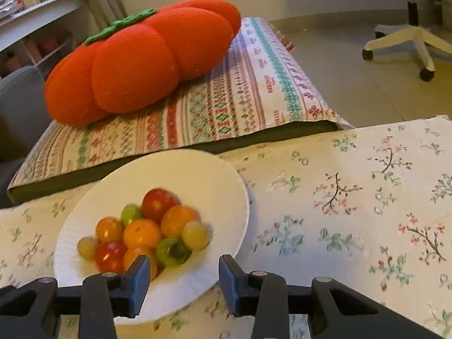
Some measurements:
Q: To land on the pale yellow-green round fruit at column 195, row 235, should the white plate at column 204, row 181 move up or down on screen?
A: down
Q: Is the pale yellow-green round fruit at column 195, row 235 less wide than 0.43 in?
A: No.
